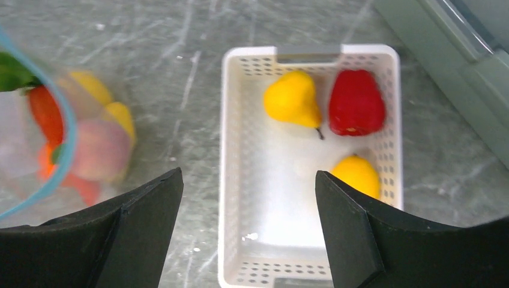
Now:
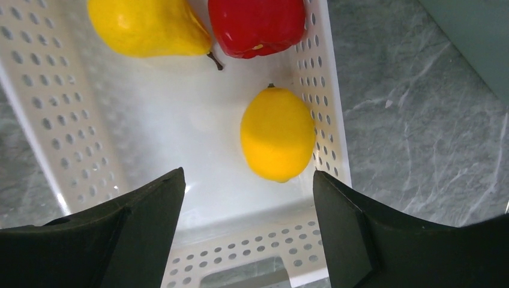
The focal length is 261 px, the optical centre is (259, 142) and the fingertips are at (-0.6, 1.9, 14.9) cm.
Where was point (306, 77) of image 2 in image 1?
[379, 154]
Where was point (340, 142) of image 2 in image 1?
[398, 198]
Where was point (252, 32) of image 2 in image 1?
[352, 120]
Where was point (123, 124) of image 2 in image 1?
[251, 158]
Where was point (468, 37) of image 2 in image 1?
out of view
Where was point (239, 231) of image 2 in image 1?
[304, 259]
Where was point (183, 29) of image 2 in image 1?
[309, 111]
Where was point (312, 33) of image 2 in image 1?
[387, 127]
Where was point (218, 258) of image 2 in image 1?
[288, 270]
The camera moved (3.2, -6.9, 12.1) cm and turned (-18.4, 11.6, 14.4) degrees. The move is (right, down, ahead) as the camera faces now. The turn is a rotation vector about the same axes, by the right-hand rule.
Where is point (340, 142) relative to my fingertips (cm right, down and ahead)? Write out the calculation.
Match in image 1: (398, 198)
Lens distortion: small
With the camera's turn undone = (398, 198) rotated by (18.4, -11.6, -14.4) degrees = (335, 86)
Parallax in y = 86 − 142 = -56 px
Pixels from centre = 86 − 142 = -56 px
Depth = (focal length × move down − pixels from centre × move ahead) / parallax = (261 × (-6.9) − (-56) × 12.1) / (-56) = (-1800.9 − (-677.6)) / (-56) = -1123.3 / (-56) = 20.1 cm
Right of the camera = (x − centre x) × depth / focal length = (340 − 259) × 20.1 / 261 = 6.2 cm
Down from the camera = (y − centre y) × depth / focal length = (142 − 142) × 20.1 / 261 = 0.0 cm
From the fingertips = (right, down, depth) − fingertips = (6.2, 0.0, 20.1) − (-0.6, 1.9, 14.9) = (6.8, -1.9, 5.2) cm
Between the fingers? no
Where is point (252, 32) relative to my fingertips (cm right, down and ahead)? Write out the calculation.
Match in image 1: (352, 120)
Lens distortion: small
With the camera's turn undone = (352, 120) rotated by (18.4, -11.6, -14.4) degrees = (282, 16)
Parallax in x = 282 − 252 = 30 px
Pixels from centre = 282 − 259 = 23 px
Depth = (focal length × move right − pixels from centre × move ahead) / parallax = (261 × 3.2 − 23 × 12.1) / 30 = (835.2 − 278.3) / 30 = 556.9 / 30 = 18.6 cm
Right of the camera = (x − centre x) × depth / focal length = (252 − 259) × 18.6 / 261 = -0.5 cm
Down from the camera = (y − centre y) × depth / focal length = (32 − 142) × 18.6 / 261 = -7.8 cm
From the fingertips = (right, down, depth) − fingertips = (-0.5, -7.8, 18.6) − (-0.6, 1.9, 14.9) = (0.1, -9.7, 3.7) cm
Between the fingers? no
